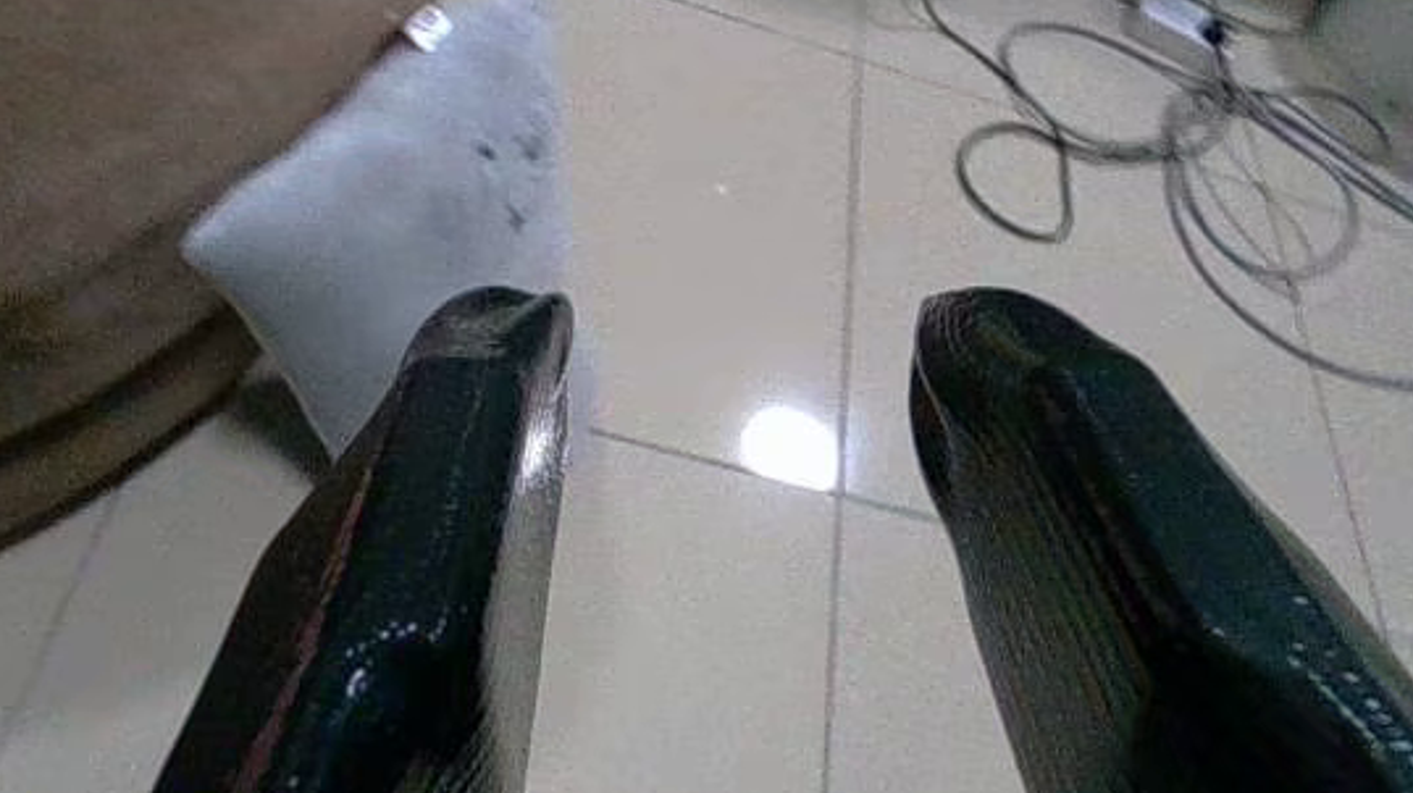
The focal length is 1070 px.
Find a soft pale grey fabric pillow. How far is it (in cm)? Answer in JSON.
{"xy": [421, 192], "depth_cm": 56.5}
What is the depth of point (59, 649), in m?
0.689
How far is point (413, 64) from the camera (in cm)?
58.6
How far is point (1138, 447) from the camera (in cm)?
6.8
